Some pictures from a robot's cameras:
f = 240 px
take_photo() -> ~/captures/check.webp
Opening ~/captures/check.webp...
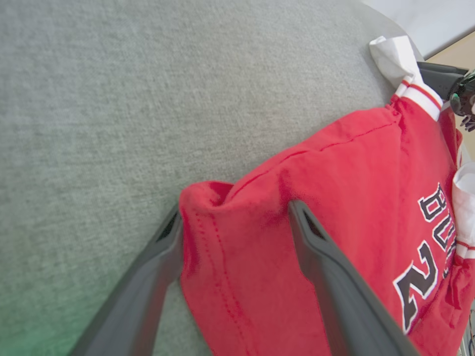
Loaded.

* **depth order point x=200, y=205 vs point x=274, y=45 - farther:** Point x=274, y=45
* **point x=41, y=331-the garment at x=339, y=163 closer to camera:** Point x=41, y=331
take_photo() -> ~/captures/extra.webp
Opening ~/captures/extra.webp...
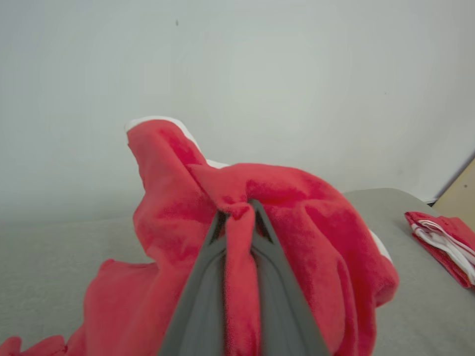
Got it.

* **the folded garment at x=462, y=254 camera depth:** 397 millimetres
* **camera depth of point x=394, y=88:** 664 millimetres
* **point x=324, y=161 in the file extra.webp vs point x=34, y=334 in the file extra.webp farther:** Point x=324, y=161 in the file extra.webp
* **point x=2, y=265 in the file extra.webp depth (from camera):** 252 millimetres
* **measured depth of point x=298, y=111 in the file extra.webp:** 580 millimetres
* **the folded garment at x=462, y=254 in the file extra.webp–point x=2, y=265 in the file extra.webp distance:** 642 millimetres
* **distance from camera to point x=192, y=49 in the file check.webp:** 120 millimetres
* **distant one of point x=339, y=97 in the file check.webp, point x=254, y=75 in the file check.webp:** Point x=339, y=97 in the file check.webp
